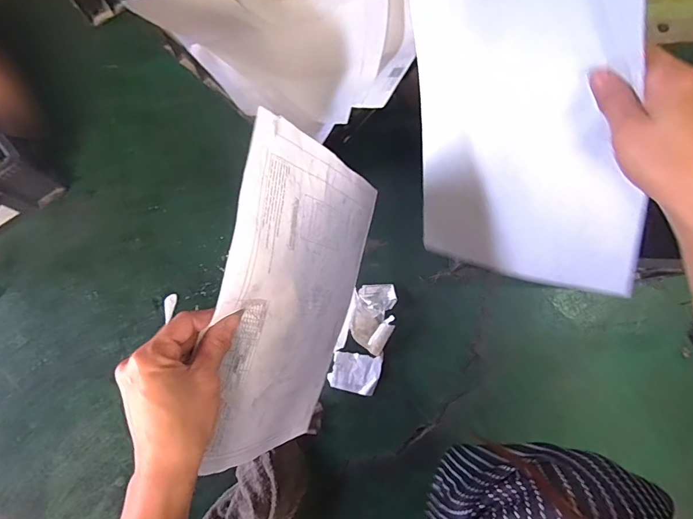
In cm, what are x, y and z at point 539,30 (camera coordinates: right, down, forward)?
(14.6, -17.3, 31.9)

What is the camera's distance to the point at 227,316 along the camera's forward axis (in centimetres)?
31.9

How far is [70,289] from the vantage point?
2.007 feet

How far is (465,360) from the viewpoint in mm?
604

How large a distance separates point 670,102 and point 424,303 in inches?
15.79

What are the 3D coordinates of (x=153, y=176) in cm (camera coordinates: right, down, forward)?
(-29.7, -12.7, 64.4)

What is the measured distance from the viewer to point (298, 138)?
0.356 metres

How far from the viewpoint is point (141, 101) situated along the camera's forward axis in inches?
25.98

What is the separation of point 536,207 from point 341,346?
1.092ft

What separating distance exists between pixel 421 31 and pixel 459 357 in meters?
0.424

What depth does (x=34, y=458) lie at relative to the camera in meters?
0.564

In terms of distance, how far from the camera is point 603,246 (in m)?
0.351

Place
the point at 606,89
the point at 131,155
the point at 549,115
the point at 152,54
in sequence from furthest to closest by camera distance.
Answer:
the point at 152,54, the point at 131,155, the point at 549,115, the point at 606,89

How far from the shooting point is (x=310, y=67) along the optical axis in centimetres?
60.1

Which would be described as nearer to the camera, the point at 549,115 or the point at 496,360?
the point at 549,115

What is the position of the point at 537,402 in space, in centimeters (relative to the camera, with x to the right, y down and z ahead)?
(28.0, 20.9, 61.0)

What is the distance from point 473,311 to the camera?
625 millimetres

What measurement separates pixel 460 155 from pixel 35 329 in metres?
0.626

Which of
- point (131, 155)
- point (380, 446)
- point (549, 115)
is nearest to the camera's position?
point (549, 115)

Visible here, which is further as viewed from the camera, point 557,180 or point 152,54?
point 152,54

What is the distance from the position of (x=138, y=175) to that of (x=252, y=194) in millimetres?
416

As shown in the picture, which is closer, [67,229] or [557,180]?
[557,180]

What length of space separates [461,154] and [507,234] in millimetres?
90
